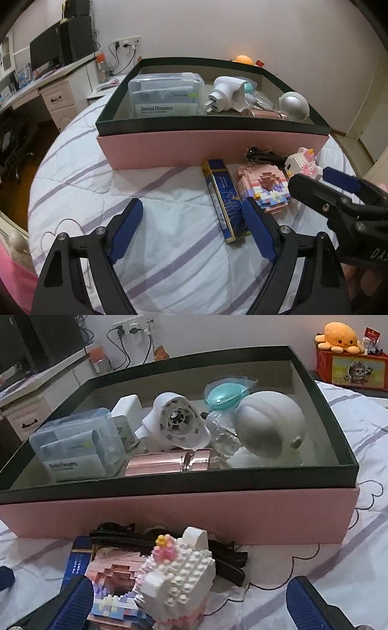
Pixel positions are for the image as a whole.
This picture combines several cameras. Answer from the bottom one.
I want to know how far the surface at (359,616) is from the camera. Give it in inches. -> 4.0 inches
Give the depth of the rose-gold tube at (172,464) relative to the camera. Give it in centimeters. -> 15.5 centimeters
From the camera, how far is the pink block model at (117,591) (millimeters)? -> 138 millimeters
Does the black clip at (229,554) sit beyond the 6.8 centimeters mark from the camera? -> Yes
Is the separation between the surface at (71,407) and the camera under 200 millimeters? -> No
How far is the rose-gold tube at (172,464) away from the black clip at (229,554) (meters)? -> 0.062 meters
